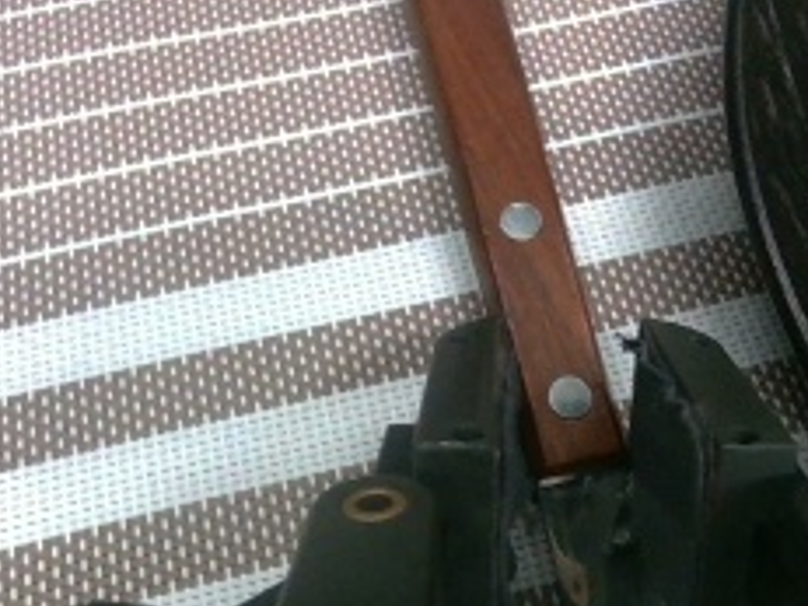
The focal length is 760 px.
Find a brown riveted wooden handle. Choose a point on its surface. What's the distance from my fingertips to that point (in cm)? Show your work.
Where the fingertips would meet: at (569, 405), depth ~ 11.2 cm
Brown riveted wooden handle: at (498, 152), depth ~ 11.1 cm
Forward = object depth - fingertip depth = 11.1 - 11.2 = -0.1 cm
Right of the fingertips ~ -1.0 cm
Down from the fingertips ~ -3.7 cm
Total distance = sqrt(forward**2 + right**2 + down**2) = sqrt((-0.1)**2 + (-1.0)**2 + (-3.7)**2) = 3.8 cm
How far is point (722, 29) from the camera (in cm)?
13.8
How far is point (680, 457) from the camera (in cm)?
7.8
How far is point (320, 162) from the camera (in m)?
0.126
